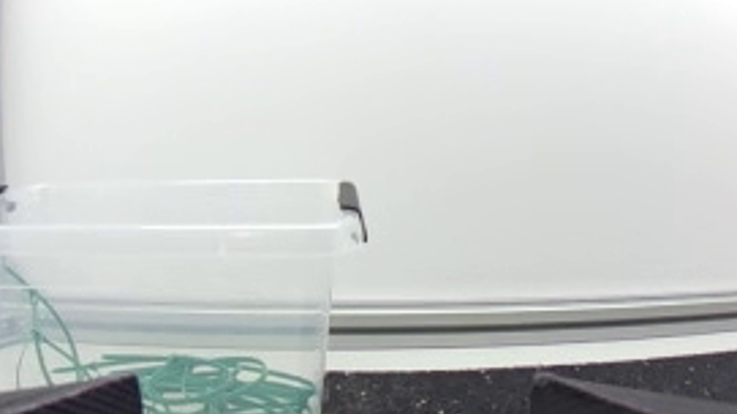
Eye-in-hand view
Prompt: Next, the distance between pixel (x=624, y=36) and pixel (x=441, y=123). [centimeters]
Response: 22.6cm.

Prompt: How far away does pixel (x=624, y=36) sit from the point where this was shot? [centimeters]
Response: 61.0cm.

Prompt: Estimate depth: pixel (x=276, y=93). [centimeters]
Response: 60.4cm.

Prompt: What's the camera's distance to pixel (x=441, y=123)? [centimeters]
Response: 61.8cm.

Prompt: How far from the camera would you say pixel (x=651, y=91) is? [centimeters]
Response: 62.2cm.

